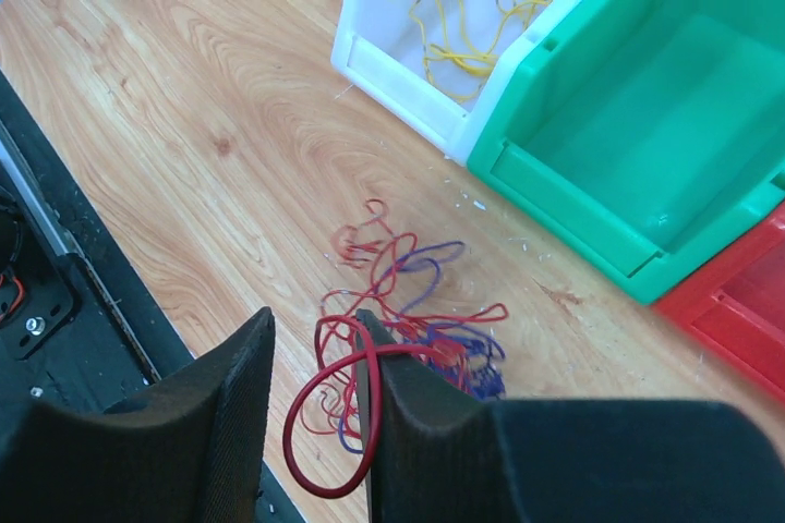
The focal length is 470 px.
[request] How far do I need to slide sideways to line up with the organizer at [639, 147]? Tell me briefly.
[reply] Roughly 18.6 cm right for the organizer at [639, 147].
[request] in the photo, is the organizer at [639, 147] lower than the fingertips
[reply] No.
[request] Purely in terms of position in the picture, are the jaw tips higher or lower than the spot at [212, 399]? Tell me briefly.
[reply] In the picture, the jaw tips appear higher than the spot at [212, 399].
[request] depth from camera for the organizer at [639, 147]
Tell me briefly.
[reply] Roughly 27.6 cm.
